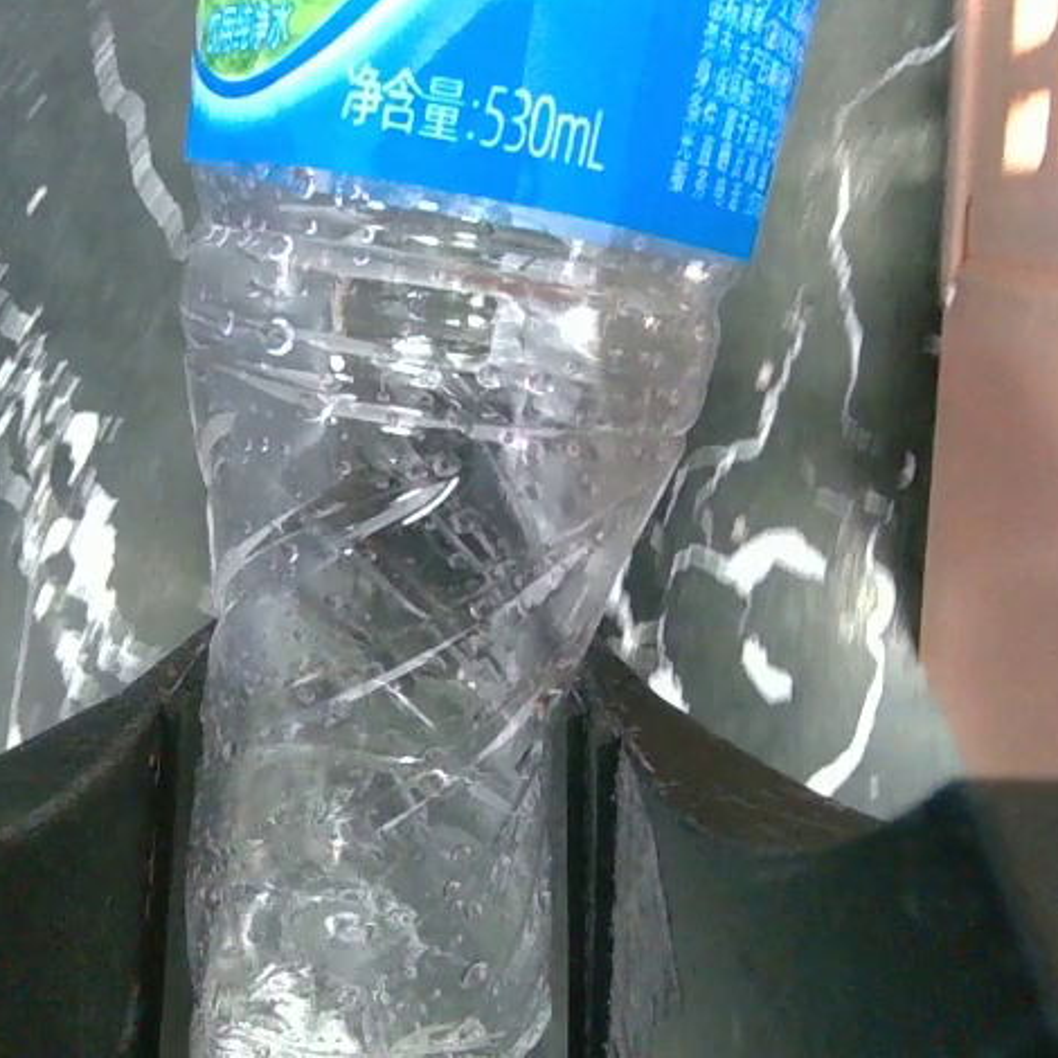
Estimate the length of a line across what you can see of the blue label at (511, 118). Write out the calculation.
Actual size ≈ 5.8 cm
Edges: (192, 118), (784, 118)
Apparent size = 784 - 192 = 592 px
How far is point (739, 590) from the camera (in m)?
0.17
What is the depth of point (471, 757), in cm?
10.8
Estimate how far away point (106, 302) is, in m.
0.18
